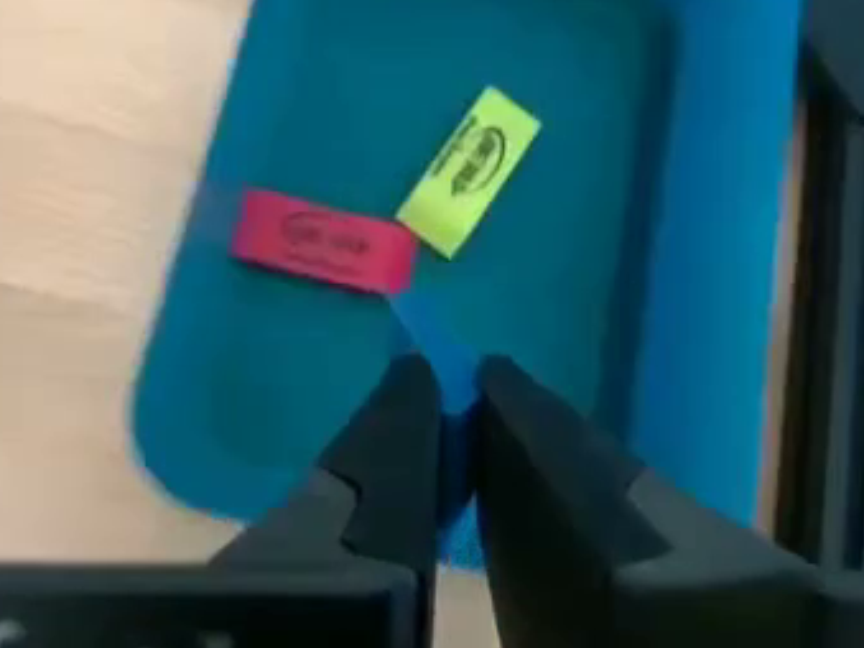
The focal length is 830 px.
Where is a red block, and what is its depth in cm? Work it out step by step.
Location: (345, 248)
Edge pixels: (240, 221), (410, 265)
Span in pixels = sqrt((410 - 240)**2 + (265 - 221)**2) = 176 px
Real span ~ 4.9 cm
Depth = focal length * real span / span in pixels = 830 * 4.9 / 176 = 23.1 cm
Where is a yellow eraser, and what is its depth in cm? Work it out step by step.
Location: (485, 146)
Edge pixels: (439, 151), (498, 192)
Span in pixels = sqrt((498 - 439)**2 + (192 - 151)**2) = 72 px
Real span ~ 2.1 cm
Depth = focal length * real span / span in pixels = 830 * 2.1 / 72 = 24.2 cm
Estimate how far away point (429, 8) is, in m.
0.261
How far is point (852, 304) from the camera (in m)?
0.240
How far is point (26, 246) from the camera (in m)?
0.220
